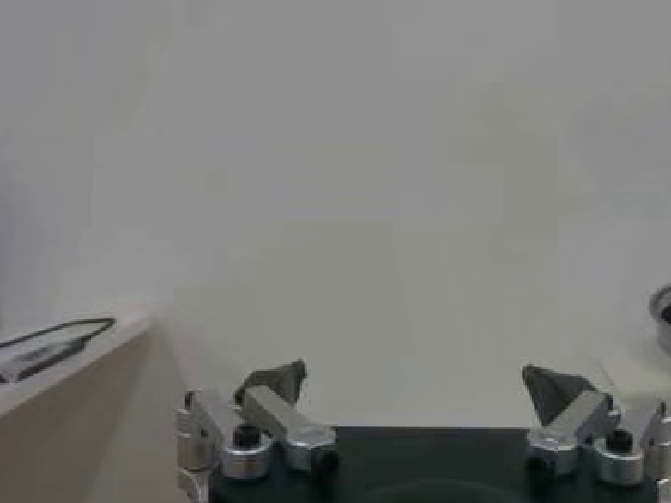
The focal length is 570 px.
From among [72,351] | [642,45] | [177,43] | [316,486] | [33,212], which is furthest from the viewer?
[33,212]

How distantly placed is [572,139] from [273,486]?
587 mm

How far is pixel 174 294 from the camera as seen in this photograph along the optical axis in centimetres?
71.7

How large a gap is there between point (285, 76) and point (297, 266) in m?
0.223

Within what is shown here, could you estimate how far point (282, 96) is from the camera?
0.662 metres

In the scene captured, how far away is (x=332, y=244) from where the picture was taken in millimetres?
680

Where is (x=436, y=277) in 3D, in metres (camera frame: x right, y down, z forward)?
(0.122, 0.031, 0.668)

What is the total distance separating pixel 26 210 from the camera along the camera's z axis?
0.729 metres

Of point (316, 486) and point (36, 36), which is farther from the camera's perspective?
point (36, 36)

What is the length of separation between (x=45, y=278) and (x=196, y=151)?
0.251 m

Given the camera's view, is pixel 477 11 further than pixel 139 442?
No

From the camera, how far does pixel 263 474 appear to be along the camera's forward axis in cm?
15.1

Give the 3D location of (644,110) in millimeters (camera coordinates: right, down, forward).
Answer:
(353, -160, 605)

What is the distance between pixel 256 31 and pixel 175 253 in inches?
10.99

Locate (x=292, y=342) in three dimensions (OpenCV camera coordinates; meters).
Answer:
(-0.050, 0.111, 0.705)

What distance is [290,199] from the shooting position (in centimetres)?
67.8

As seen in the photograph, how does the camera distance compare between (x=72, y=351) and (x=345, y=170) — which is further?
(x=345, y=170)

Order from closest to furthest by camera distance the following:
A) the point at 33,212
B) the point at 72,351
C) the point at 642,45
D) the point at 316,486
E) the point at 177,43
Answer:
1. the point at 316,486
2. the point at 72,351
3. the point at 642,45
4. the point at 177,43
5. the point at 33,212

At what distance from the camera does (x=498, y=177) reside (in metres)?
0.640

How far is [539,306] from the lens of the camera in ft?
2.150

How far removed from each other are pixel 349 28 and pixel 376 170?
0.165 metres

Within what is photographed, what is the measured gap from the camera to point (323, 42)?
64.6 cm
